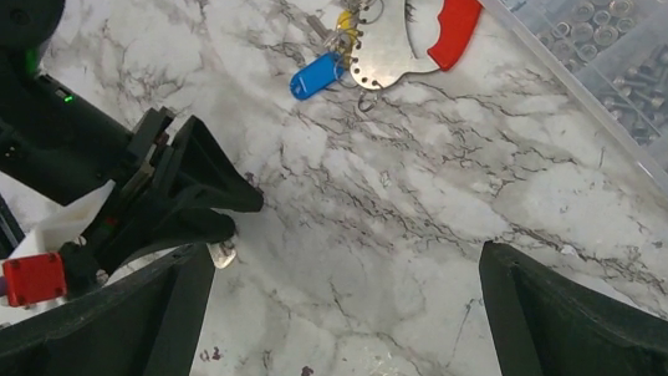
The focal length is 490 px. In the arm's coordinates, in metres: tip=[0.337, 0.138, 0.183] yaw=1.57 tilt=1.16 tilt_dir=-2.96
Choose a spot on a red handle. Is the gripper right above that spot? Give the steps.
Red handle: at (459, 16)
Going straight down, the gripper lands at: (464, 285)
Error right in the image ~ 0.011 m
Error up in the image ~ 0.178 m
Image right, in the arm's axes = (cos(yaw), sin(yaw)) = (cos(1.57), sin(1.57)) = (0.001, 1.000)
Image up, in the arm's axes = (-sin(yaw), cos(yaw)) = (-1.000, 0.001)
Move = error right * image right + error up * image up = 0.011 * (0.001, 1.000) + 0.178 * (-1.000, 0.001) = (-0.178, 0.011) m
New position = tip + move = (0.337, 0.138) + (-0.178, 0.011) = (0.159, 0.149) m
Length of the move = sqrt((-0.178)**2 + 0.011**2) = 0.178 m
Lined up (within 0.02 m)? 0.178 >= 0.02, so no
